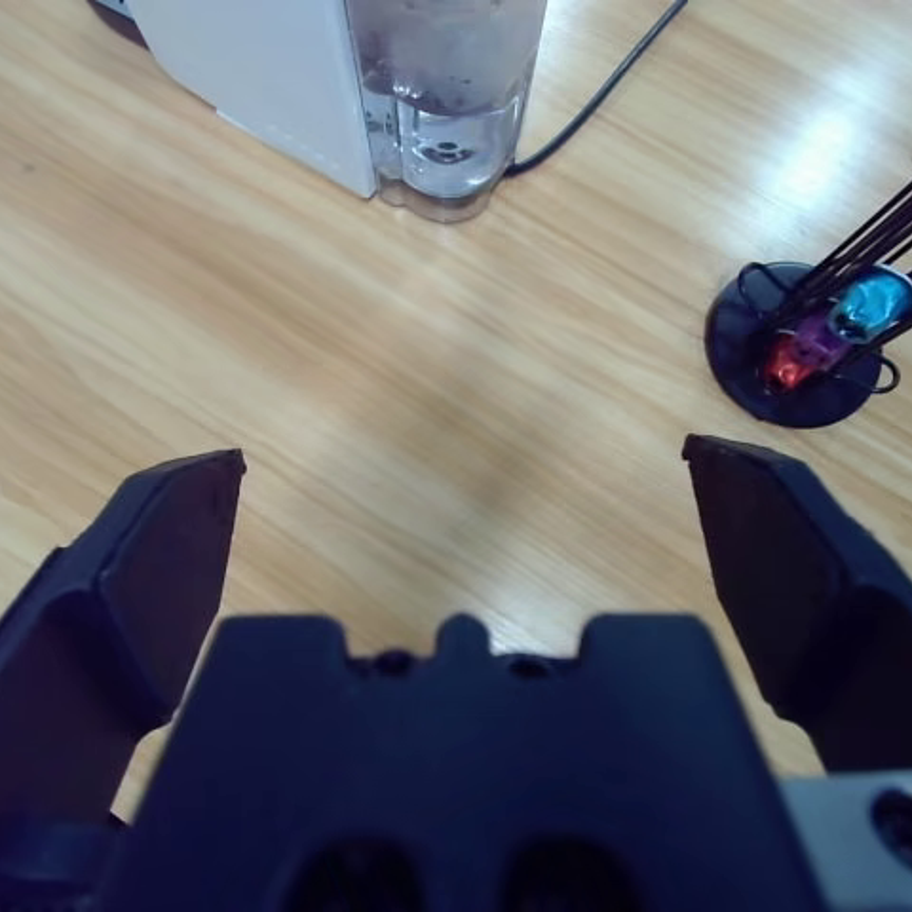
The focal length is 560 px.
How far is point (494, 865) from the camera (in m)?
0.039
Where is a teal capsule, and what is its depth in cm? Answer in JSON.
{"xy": [882, 299], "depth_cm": 25.7}
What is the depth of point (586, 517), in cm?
33.8
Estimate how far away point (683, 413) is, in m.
0.352
